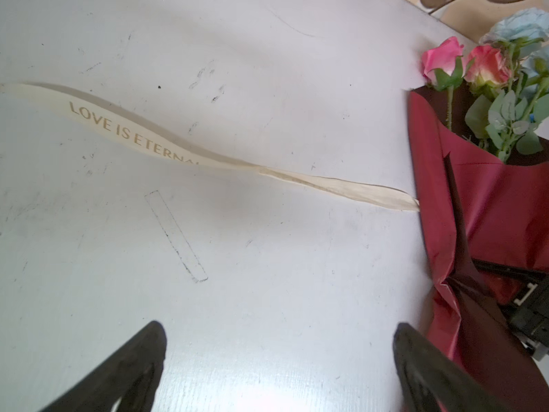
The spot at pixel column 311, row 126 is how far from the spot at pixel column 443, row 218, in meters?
~0.195 m
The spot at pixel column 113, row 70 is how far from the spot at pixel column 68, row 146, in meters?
~0.080 m
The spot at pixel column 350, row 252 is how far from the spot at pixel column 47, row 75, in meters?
~0.334 m
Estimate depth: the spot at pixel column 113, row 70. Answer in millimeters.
~225 mm
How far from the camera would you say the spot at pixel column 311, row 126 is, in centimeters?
~27.5 cm
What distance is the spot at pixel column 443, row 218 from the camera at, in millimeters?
~279 mm
